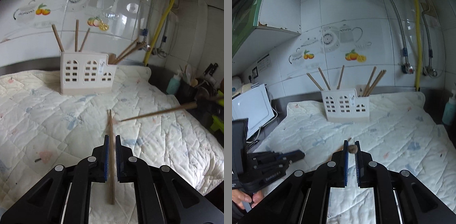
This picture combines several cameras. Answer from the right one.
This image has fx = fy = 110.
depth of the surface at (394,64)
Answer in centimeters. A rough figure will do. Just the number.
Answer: 43
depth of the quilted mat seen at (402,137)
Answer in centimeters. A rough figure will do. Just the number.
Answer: 30
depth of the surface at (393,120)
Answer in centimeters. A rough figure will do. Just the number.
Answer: 41
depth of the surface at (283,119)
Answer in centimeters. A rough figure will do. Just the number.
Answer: 61
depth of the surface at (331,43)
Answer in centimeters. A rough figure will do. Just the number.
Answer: 44
